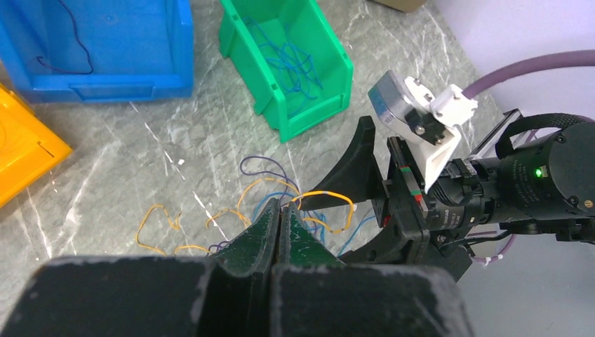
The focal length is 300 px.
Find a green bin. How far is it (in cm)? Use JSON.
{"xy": [281, 24], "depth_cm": 44.7}
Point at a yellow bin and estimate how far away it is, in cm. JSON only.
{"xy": [34, 150], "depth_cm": 27.0}
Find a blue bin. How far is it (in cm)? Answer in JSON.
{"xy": [135, 31], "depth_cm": 36.5}
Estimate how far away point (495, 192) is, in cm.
23.6
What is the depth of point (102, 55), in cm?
34.5
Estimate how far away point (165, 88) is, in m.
0.32
